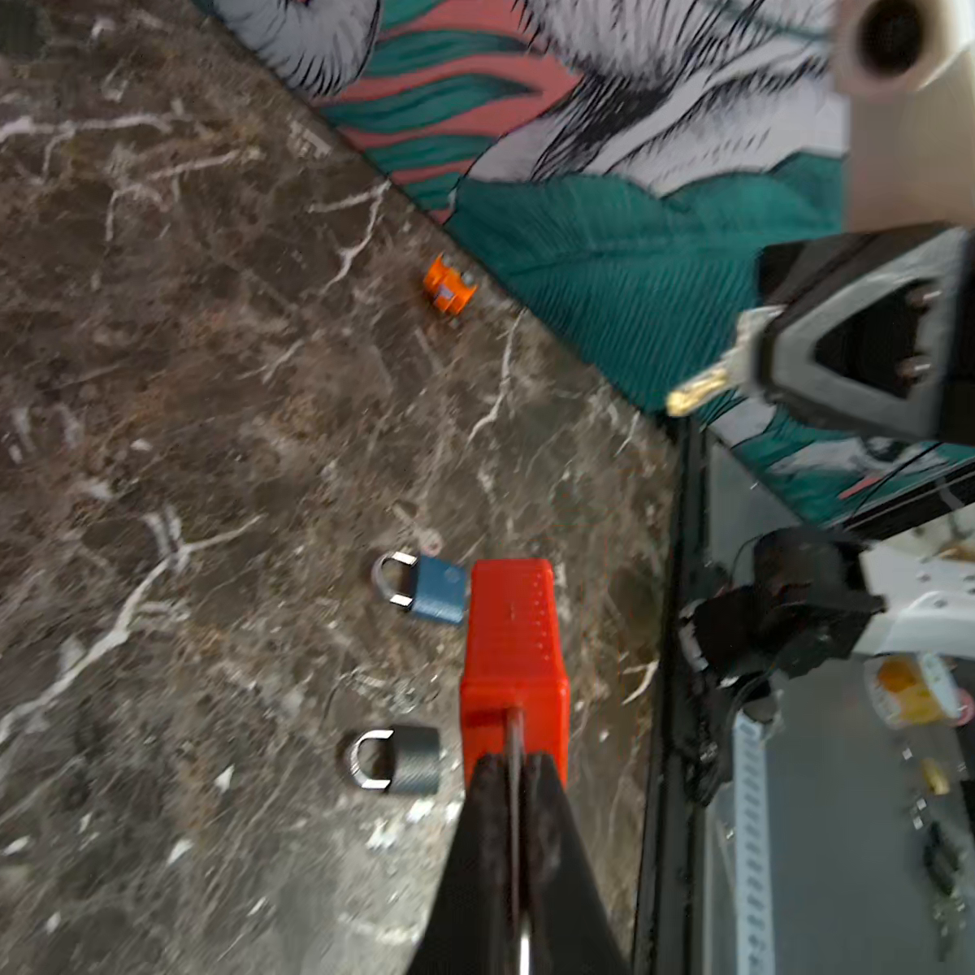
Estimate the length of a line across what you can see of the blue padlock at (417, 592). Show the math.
Physical span ≈ 3.4 cm
Endpoints: (412, 613), (428, 557)
Span in pixels = sqrt((428 - 412)^2 + (613 - 557)^2) = 58 px
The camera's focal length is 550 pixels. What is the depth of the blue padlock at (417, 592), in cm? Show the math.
Depth = focal length * physical span / span in pixels = 550 * 3.4 / 58 = 32.2 cm
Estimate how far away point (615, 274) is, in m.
0.62
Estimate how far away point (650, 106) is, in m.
0.51
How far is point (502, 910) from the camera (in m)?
0.06
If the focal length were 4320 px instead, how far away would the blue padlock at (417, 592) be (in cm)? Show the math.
Depth = focal length * physical span / span in pixels = 4320 * 3.4 / 58 = 253.2 cm
